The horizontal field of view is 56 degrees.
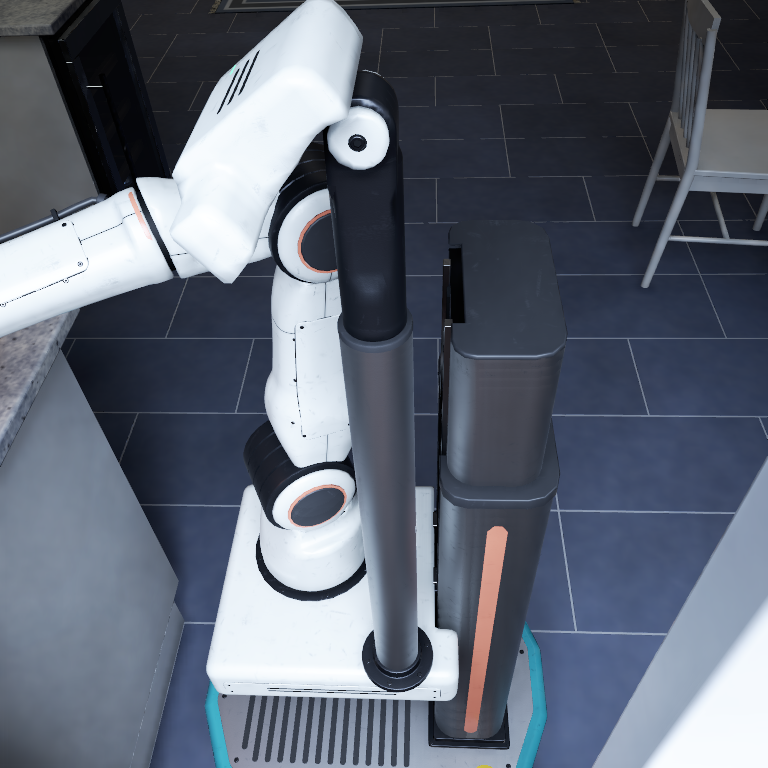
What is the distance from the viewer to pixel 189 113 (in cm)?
353.3

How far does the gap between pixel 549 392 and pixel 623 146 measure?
2.867 meters

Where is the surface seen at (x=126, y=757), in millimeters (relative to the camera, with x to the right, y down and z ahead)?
(-496, 720, 1383)

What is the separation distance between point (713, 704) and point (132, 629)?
4.396ft

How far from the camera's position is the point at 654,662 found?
32.9 centimetres

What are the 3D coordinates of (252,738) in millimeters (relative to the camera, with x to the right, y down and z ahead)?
(-234, 630, 1275)

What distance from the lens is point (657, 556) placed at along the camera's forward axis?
1.775 meters

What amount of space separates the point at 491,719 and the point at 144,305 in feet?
6.180

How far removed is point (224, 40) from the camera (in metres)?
4.153

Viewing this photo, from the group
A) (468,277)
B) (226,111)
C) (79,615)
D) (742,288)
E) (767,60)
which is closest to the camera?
(226,111)

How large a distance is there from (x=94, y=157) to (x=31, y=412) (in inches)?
58.84

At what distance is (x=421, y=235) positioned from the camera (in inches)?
108.18

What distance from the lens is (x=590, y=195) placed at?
2.889m

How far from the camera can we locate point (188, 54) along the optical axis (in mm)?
4035

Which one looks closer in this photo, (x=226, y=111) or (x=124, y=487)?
(x=226, y=111)

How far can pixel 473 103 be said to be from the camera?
3.483 meters

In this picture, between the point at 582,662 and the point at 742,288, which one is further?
the point at 742,288

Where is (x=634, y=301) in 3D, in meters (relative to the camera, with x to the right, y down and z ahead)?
(0.850, -0.280, 2.434)

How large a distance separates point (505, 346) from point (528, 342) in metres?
0.020

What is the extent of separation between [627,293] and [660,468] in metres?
0.747

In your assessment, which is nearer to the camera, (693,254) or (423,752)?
(423,752)

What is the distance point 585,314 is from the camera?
2399 mm

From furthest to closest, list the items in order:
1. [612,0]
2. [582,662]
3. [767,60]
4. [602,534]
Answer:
1. [612,0]
2. [767,60]
3. [602,534]
4. [582,662]
